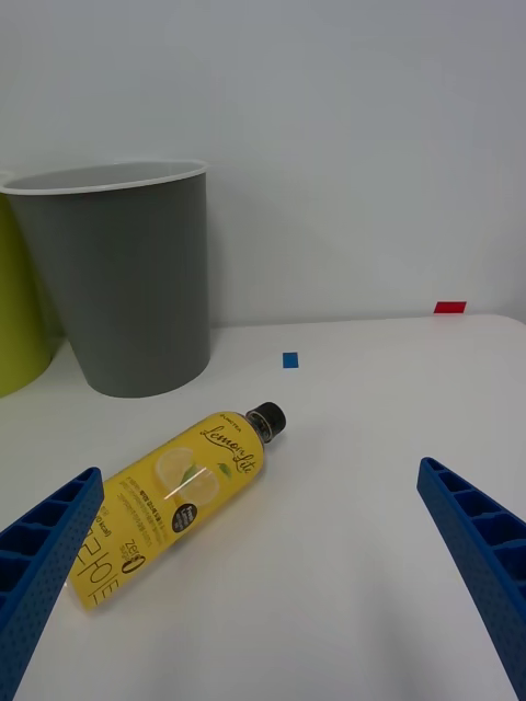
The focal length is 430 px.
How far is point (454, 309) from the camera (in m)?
0.639
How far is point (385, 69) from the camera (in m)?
0.479
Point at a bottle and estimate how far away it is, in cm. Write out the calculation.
Location: (139, 512)
Edge pixels: (141, 458), (196, 524)
Apparent size = sqrt((196 - 141)^2 + (524 - 458)^2) = 86 px
True size: about 6.1 cm
Distance = focal length * true size / apparent size = 430 * 6.1 / 86 = 30.5 cm
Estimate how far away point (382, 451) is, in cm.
39.6
